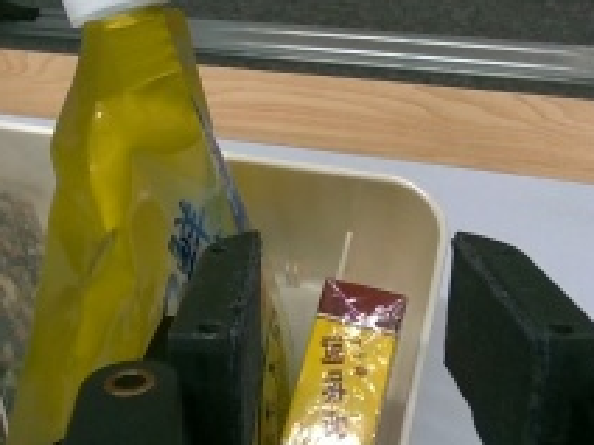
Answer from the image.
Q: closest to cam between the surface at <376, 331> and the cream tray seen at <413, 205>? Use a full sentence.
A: Comparing the surface at <376, 331> and the cream tray seen at <413, 205>, the smaller distance from the camera belongs to the surface at <376, 331>.
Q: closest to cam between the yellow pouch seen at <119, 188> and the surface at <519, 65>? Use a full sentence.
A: Comparing the yellow pouch seen at <119, 188> and the surface at <519, 65>, the smaller distance from the camera belongs to the yellow pouch seen at <119, 188>.
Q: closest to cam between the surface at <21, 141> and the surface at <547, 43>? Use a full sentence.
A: Comparing the surface at <21, 141> and the surface at <547, 43>, the smaller distance from the camera belongs to the surface at <21, 141>.
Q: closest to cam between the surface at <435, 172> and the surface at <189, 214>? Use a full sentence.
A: Comparing the surface at <435, 172> and the surface at <189, 214>, the smaller distance from the camera belongs to the surface at <189, 214>.
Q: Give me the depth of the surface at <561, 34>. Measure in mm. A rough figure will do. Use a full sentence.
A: The surface at <561, 34> sits 1158 mm from the camera.
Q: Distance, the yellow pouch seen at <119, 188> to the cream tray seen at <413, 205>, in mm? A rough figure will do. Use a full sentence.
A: Between the yellow pouch seen at <119, 188> and the cream tray seen at <413, 205>, the distance is 153 mm.
